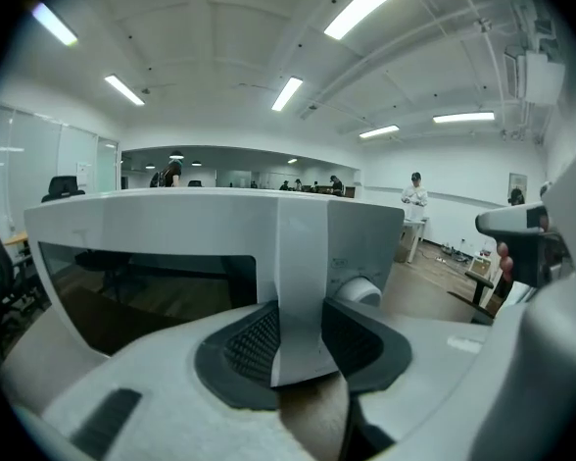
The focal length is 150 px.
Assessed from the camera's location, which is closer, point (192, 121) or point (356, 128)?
point (192, 121)

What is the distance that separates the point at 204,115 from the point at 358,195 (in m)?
6.012

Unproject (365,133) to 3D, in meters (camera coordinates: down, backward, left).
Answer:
(-2.664, -3.334, -2.111)

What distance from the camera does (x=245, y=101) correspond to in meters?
3.217

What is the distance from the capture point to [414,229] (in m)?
2.409

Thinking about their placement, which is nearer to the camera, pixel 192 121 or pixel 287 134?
pixel 192 121

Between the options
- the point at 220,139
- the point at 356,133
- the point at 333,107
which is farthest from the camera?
the point at 356,133

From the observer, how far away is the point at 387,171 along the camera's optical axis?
4.382 metres

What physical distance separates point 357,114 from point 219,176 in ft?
16.461

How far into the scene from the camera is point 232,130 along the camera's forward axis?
3.591 m

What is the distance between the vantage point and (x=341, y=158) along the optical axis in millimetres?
4906

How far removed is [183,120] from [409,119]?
6.150m

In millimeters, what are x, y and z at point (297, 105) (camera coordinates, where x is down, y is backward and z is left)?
(-3469, -3381, -222)

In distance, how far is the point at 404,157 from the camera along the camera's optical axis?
148.79 inches

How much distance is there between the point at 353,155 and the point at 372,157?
769mm

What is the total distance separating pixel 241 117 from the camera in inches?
138.24

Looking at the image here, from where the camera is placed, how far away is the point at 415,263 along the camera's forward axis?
7.400ft

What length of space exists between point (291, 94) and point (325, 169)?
392.0cm

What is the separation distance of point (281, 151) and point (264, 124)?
3.158 feet

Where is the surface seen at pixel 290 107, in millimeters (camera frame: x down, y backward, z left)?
(-3497, -3495, -34)

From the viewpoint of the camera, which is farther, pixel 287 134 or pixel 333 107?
pixel 287 134

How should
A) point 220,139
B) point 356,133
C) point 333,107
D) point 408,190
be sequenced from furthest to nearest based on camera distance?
1. point 356,133
2. point 220,139
3. point 333,107
4. point 408,190

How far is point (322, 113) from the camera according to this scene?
357.5 cm
